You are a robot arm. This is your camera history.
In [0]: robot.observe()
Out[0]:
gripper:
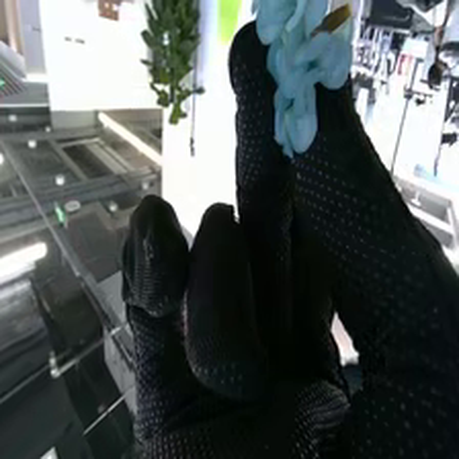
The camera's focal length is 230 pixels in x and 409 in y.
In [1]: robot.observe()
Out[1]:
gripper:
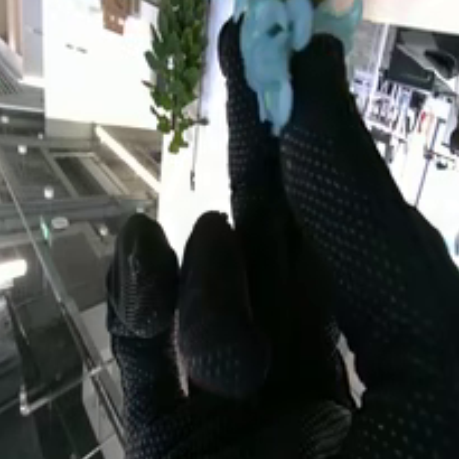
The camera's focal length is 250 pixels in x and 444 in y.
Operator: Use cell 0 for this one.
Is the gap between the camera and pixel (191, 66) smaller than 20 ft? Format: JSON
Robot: {"answer": true}
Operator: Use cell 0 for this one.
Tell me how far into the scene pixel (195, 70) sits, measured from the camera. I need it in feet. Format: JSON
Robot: {"answer_ft": 8.5}
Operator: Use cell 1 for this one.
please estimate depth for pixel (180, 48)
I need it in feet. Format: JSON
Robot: {"answer_ft": 8.1}
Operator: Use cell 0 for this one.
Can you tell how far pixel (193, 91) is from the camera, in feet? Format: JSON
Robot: {"answer_ft": 8.7}
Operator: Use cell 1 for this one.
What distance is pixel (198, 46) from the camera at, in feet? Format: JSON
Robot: {"answer_ft": 8.1}
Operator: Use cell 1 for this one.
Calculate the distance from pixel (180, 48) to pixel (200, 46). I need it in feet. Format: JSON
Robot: {"answer_ft": 0.7}
